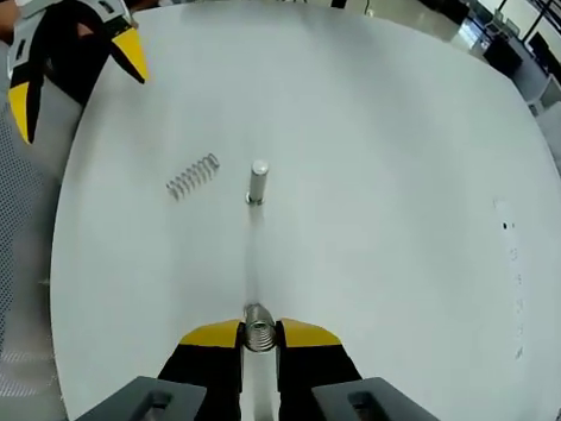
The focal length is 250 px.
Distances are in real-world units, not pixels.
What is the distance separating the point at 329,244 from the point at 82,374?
0.261 metres

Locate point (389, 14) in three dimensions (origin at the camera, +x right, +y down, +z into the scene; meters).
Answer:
(1.293, -2.144, 1.970)

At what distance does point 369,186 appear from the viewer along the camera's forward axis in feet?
0.806

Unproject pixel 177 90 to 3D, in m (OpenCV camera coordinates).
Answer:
(-0.117, -0.142, 0.254)

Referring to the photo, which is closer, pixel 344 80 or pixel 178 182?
pixel 178 182

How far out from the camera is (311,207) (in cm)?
22.7

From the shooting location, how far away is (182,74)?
10.44 inches

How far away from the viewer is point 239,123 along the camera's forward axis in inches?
9.77

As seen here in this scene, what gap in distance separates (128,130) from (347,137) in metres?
0.240

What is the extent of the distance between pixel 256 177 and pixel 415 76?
14.53 inches

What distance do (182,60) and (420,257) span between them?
1.223 feet

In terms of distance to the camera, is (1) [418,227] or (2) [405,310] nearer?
(2) [405,310]

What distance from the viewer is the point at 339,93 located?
28.9 cm

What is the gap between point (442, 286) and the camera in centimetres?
22.2

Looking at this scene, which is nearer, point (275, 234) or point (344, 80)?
point (275, 234)

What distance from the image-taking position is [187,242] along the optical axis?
0.198 meters

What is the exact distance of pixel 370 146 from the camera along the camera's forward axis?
26.5cm
